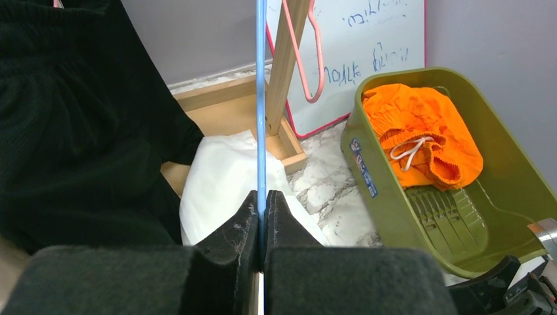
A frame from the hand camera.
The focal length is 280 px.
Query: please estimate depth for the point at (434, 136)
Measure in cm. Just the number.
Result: 53.9
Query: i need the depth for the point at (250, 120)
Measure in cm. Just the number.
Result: 65.4
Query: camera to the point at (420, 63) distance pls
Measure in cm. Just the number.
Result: 73.3
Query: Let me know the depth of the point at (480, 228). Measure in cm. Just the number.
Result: 58.8
